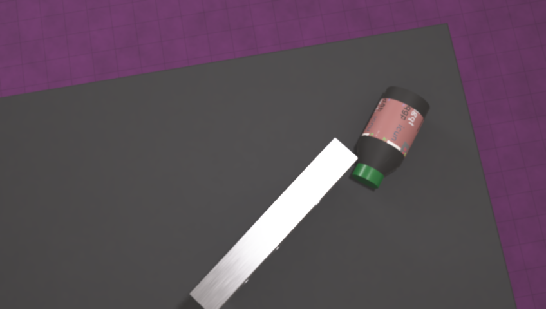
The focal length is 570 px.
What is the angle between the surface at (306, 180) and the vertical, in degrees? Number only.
90
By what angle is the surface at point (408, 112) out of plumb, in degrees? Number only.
78
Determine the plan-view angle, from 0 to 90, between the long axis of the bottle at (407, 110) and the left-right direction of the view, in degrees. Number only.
61
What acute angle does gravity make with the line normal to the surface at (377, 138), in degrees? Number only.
25
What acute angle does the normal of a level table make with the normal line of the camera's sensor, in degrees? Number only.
10
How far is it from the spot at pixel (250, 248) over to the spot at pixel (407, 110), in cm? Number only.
23
